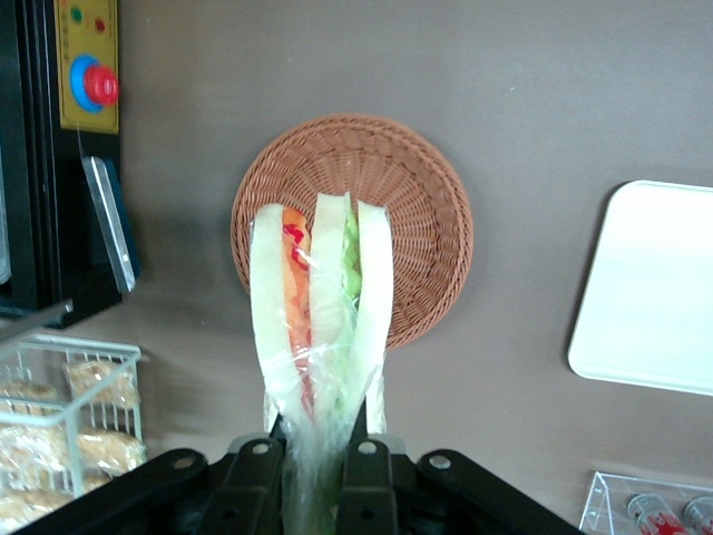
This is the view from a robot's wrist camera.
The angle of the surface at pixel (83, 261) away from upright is 3 degrees.
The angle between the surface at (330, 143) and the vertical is 34 degrees.
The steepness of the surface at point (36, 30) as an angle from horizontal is 66 degrees.
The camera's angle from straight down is 17 degrees.
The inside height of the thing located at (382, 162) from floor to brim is 4.3 cm.
